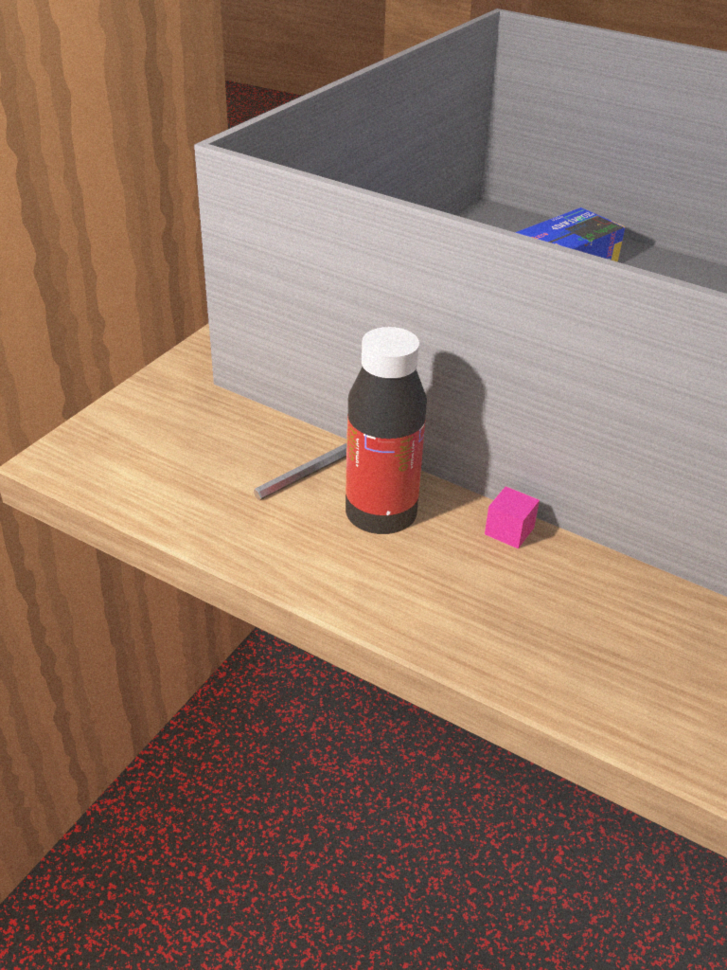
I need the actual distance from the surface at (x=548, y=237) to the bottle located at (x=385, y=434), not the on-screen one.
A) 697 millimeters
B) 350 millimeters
B) 350 millimeters
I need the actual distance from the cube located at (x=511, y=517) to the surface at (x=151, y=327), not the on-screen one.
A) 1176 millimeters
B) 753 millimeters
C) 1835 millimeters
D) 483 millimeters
B) 753 millimeters
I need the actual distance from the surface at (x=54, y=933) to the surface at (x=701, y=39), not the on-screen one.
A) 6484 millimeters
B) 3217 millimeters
B) 3217 millimeters
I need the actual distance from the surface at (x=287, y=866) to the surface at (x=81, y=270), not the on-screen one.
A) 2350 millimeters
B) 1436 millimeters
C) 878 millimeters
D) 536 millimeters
C) 878 millimeters
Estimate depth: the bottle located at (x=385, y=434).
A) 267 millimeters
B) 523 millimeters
B) 523 millimeters
